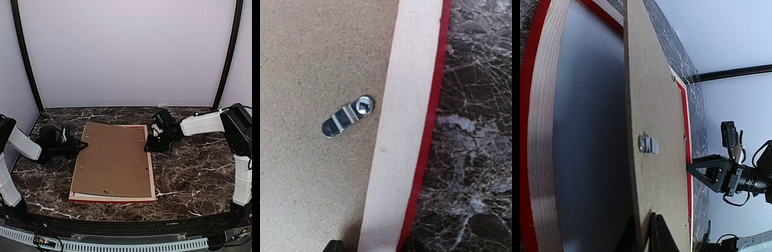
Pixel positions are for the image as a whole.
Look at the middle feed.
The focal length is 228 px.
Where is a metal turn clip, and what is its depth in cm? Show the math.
Location: (347, 116)
Endpoints: (322, 132), (373, 98)
Span in pixels = √((373 - 322)² + (132 - 98)²) = 61 px
Real span ≈ 2.7 cm
Distance = focal length × real span / span in pixels = 228 × 2.7 / 61 = 10.1 cm
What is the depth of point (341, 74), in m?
0.095
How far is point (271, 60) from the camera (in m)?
0.104
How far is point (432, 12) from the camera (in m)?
0.076
